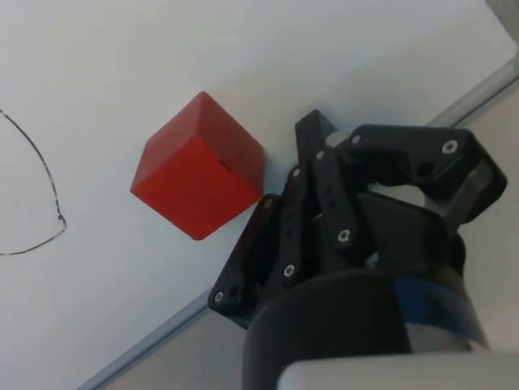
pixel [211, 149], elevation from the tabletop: 0.050 m
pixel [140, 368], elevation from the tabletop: 0.000 m
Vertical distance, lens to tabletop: 0.248 m
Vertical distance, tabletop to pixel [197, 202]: 0.052 m
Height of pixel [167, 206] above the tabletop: 0.052 m
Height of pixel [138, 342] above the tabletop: 0.000 m
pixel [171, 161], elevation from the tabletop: 0.052 m
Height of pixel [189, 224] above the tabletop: 0.052 m
